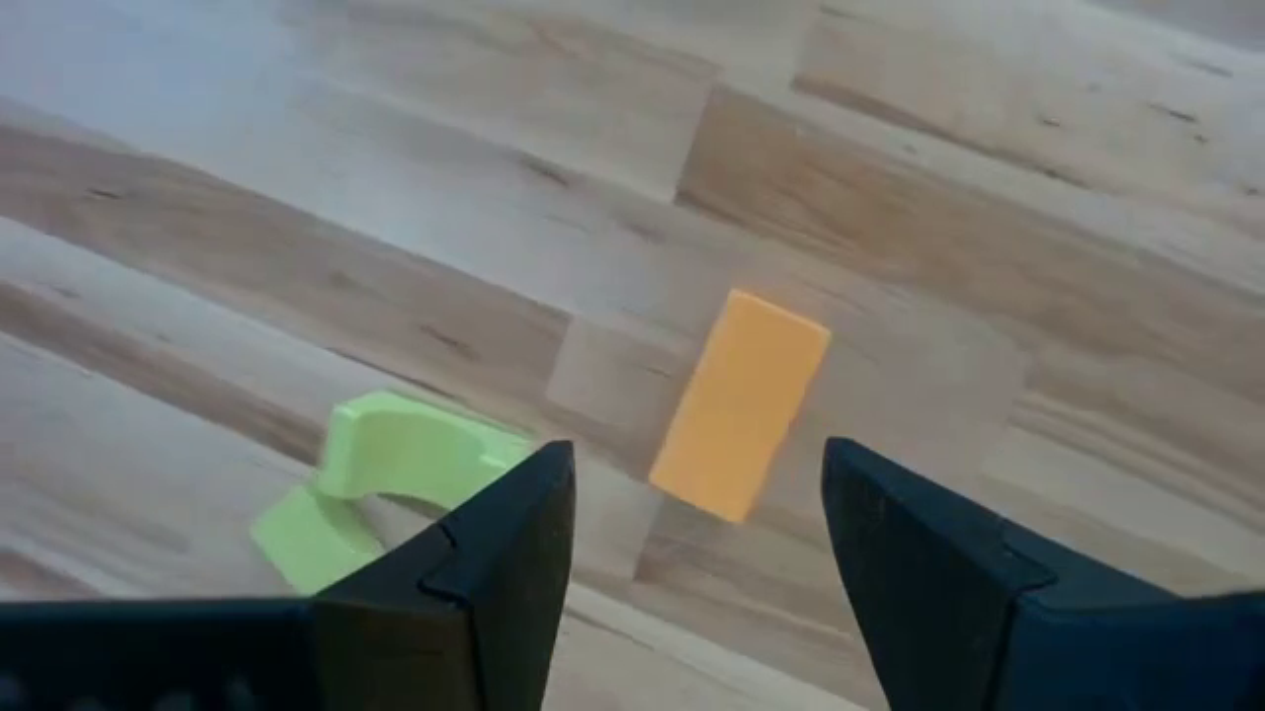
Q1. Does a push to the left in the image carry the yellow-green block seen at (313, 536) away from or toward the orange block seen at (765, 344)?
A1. Away from.

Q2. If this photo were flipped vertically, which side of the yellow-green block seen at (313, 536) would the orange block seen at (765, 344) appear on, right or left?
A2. Right.

